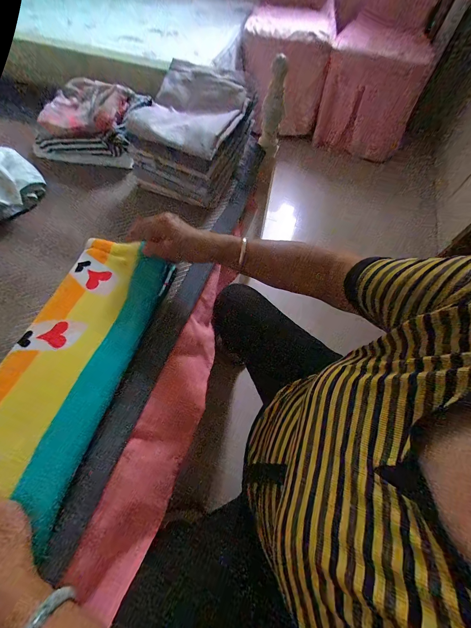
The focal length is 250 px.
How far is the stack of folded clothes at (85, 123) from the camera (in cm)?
59.4
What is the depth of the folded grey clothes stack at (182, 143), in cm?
54.0
